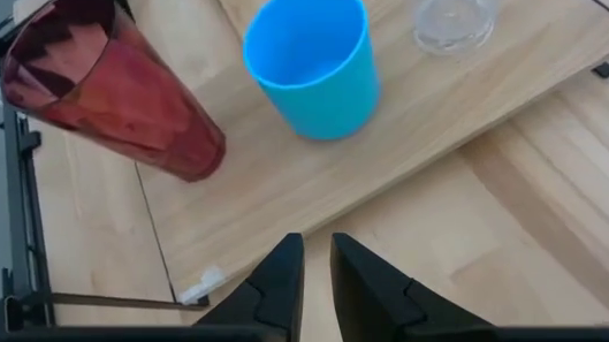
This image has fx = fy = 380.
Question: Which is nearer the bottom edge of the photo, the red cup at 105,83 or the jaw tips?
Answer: The jaw tips are closer to the bottom edge than the red cup at 105,83.

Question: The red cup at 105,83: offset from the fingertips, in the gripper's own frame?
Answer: You'd move 12.2 cm left, 3.4 cm up and 13.7 cm forward.

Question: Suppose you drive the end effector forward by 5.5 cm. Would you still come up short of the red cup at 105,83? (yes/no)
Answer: Yes

